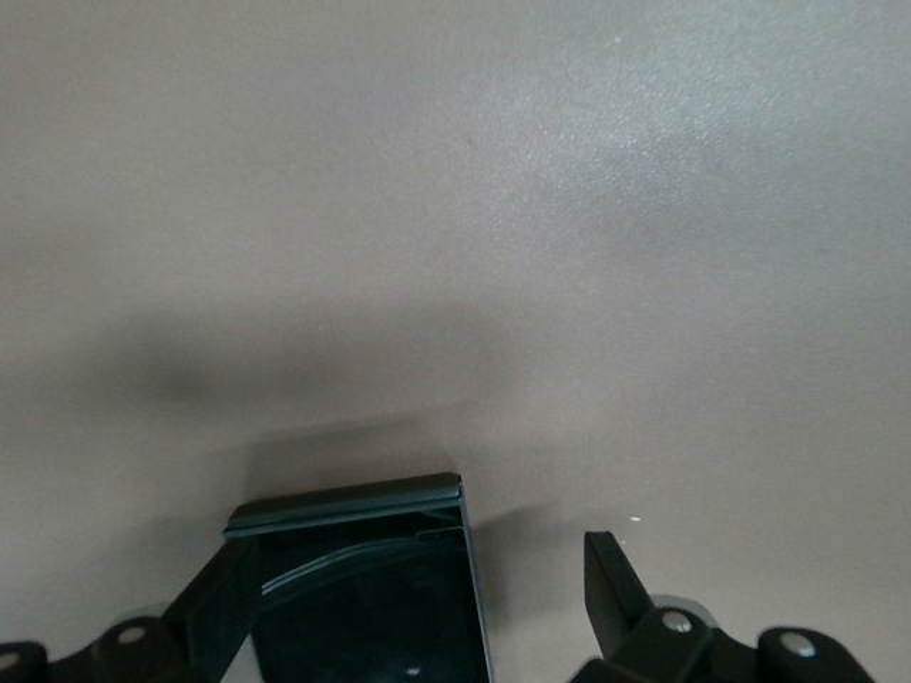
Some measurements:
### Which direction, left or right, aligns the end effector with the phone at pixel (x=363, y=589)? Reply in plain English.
Relative to my fingers, the phone at pixel (x=363, y=589) is on my left.

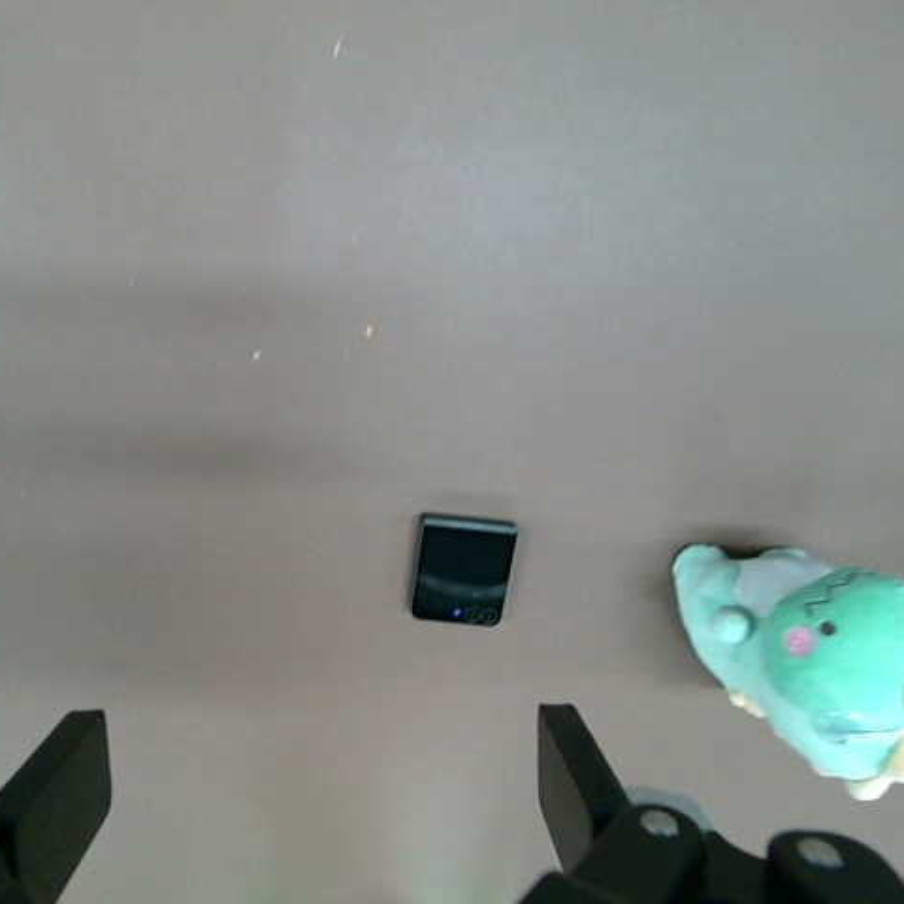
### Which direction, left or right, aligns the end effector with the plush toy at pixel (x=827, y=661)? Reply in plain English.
Relative to my fingers, the plush toy at pixel (x=827, y=661) is on my right.

